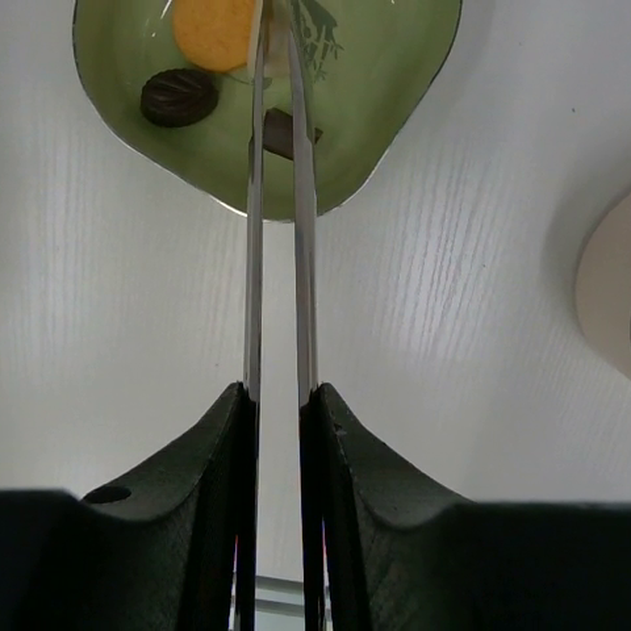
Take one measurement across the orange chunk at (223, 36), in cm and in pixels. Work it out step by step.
Actual size ≈ 3.5 cm
Edges: (174, 36), (250, 36)
Apparent size = 250 - 174 = 76 px
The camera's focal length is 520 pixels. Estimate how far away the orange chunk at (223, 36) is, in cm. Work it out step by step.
Depth = focal length * actual size / apparent size = 520 * 3.5 / 76 = 23.9 cm
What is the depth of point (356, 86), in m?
0.245
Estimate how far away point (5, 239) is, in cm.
27.8
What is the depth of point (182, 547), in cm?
4.9
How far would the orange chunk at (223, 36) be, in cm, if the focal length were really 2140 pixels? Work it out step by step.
Depth = focal length * actual size / apparent size = 2140 * 3.5 / 76 = 98.6 cm
